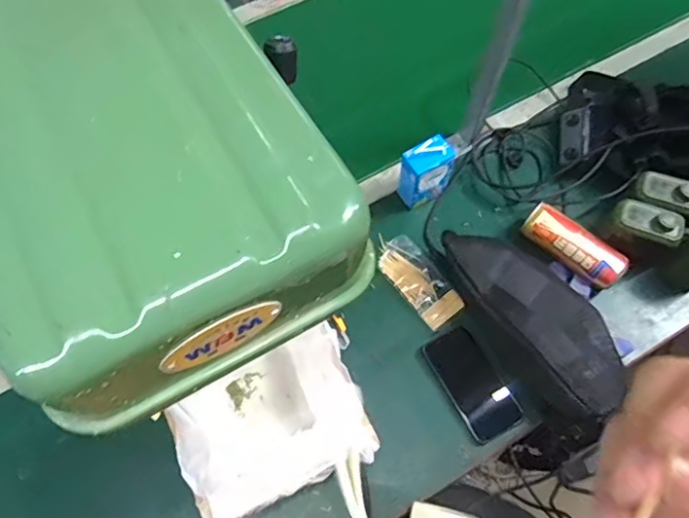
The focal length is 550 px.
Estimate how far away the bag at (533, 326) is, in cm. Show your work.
Edges: (445, 231), (619, 405)
Real size across the line of sight ~ 33.1 cm
Apparent size = sqrt((619 - 445)**2 + (405 - 231)**2) = 246 px
Depth = focal length * real size / apparent size = 550 * 33.1 / 246 = 74.0 cm
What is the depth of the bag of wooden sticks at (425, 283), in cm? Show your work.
Edges: (380, 235), (451, 318)
Real size across the line of sight ~ 15.9 cm
Apparent size = sqrt((451 - 380)**2 + (318 - 235)**2) = 109 px
Depth = focal length * real size / apparent size = 550 * 15.9 / 109 = 80.2 cm
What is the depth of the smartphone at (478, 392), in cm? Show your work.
Edges: (442, 334), (504, 432)
Real size across the line of sight ~ 15.5 cm
Apparent size = sqrt((504 - 442)**2 + (432 - 334)**2) = 116 px
Depth = focal length * real size / apparent size = 550 * 15.5 / 116 = 73.5 cm
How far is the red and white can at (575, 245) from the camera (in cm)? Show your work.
Edges: (529, 214), (620, 278)
Real size across the line of sight ~ 16.0 cm
Apparent size = sqrt((620 - 529)**2 + (278 - 214)**2) = 111 px
Depth = focal length * real size / apparent size = 550 * 16.0 / 111 = 79.3 cm
